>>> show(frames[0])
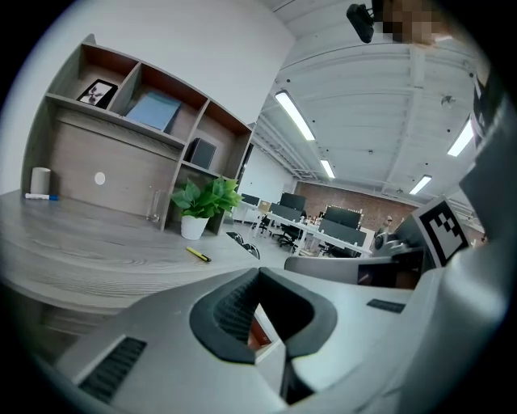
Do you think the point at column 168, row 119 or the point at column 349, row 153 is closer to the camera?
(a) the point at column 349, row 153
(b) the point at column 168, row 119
(b) the point at column 168, row 119

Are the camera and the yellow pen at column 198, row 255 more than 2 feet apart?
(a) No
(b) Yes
(a) No

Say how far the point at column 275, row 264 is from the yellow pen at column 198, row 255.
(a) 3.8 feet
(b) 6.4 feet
(b) 6.4 feet

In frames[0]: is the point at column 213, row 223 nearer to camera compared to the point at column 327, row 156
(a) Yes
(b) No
(a) Yes

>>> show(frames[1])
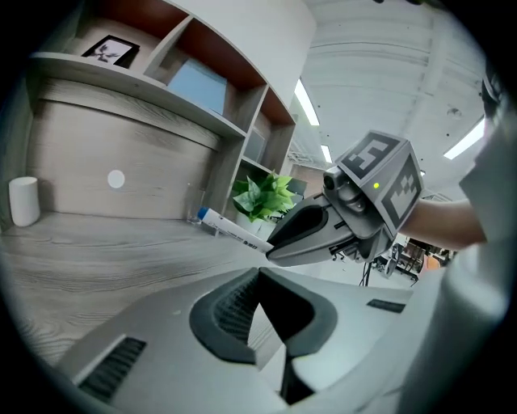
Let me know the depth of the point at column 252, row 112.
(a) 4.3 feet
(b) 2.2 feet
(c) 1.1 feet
(c) 1.1 feet

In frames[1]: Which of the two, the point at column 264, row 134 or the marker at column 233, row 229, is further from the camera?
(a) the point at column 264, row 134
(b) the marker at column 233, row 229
(a) the point at column 264, row 134

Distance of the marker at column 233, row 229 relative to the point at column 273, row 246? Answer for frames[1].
0.2 feet

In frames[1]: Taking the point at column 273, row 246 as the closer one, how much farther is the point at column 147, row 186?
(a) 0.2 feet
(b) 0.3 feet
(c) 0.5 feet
(c) 0.5 feet

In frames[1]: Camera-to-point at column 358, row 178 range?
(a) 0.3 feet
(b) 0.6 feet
(a) 0.3 feet

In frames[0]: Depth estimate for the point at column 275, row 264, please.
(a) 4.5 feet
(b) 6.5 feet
(b) 6.5 feet

